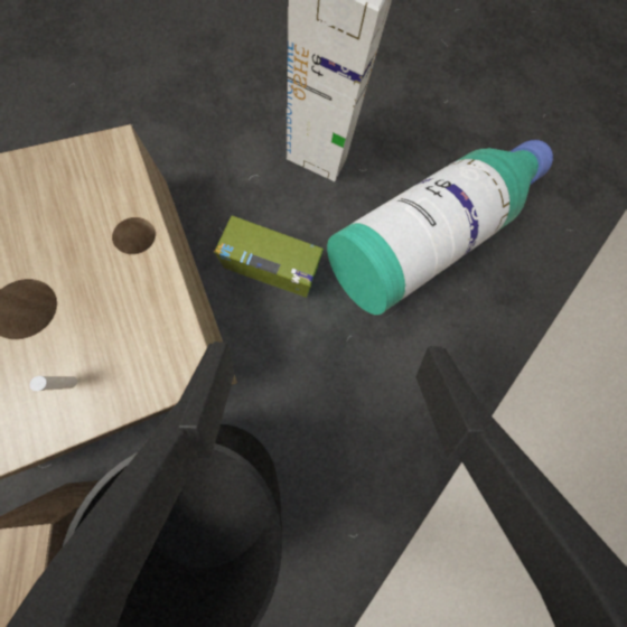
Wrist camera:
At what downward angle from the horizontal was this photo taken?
About 76°.
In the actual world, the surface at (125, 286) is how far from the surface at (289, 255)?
About 92 mm.
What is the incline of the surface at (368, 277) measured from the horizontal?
About 90°.
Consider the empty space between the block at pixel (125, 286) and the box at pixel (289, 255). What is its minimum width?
About 18 mm.
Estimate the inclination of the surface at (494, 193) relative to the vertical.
About 72°.
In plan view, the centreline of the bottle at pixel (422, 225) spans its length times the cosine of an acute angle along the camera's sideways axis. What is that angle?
About 35°.
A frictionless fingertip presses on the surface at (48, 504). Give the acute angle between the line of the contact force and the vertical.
About 90°.
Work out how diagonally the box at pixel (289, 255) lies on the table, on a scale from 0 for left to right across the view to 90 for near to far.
About 19°.
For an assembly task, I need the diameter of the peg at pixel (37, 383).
About 6 mm.
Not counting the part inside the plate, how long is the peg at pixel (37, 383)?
About 18 mm.
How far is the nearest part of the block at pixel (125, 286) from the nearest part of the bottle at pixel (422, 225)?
About 89 mm.
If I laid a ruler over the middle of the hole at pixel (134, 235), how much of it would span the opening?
About 22 mm.
